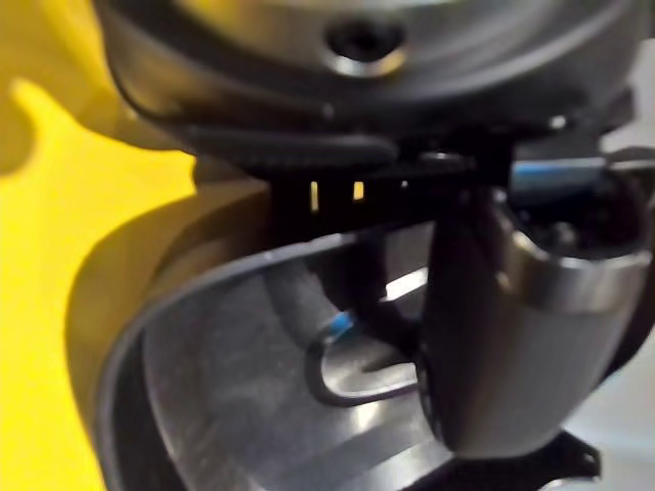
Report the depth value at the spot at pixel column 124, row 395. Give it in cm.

around 7.8cm

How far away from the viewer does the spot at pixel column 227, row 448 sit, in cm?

around 11.3cm

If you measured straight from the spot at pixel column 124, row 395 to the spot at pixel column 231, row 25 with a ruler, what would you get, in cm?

around 8.5cm

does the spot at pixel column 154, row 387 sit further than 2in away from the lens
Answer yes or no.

yes

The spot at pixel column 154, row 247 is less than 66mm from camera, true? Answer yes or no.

no

